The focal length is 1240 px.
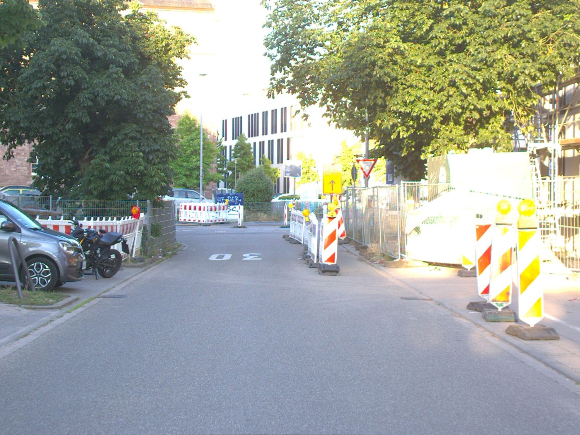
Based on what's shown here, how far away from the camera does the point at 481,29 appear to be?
3068cm

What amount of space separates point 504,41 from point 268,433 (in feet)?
76.2

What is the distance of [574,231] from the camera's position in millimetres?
41402

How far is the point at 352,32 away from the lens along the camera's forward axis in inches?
1322

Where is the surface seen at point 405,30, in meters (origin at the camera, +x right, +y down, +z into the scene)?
(2.84, -4.57, 30.68)

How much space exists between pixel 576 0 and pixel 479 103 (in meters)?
4.93

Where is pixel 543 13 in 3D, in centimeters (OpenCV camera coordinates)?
(662, -531, 3263)

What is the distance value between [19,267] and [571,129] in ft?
85.1

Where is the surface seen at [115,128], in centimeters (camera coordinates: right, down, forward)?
(-472, -240, 3356)

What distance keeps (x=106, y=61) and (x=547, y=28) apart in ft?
40.2

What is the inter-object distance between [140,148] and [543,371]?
21699 millimetres

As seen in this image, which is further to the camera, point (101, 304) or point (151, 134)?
point (151, 134)

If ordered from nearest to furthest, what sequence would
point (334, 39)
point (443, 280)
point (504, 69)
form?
point (443, 280) < point (504, 69) < point (334, 39)

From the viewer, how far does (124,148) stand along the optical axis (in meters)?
33.1

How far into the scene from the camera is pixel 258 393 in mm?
9914

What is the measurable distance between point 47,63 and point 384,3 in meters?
8.72

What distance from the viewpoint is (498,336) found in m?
15.0

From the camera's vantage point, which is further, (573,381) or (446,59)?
(446,59)

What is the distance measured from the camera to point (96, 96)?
104ft

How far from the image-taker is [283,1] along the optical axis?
110ft

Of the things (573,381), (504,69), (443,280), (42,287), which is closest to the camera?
(573,381)

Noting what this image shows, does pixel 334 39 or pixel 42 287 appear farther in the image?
pixel 334 39

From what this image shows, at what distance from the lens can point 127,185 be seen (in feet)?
105
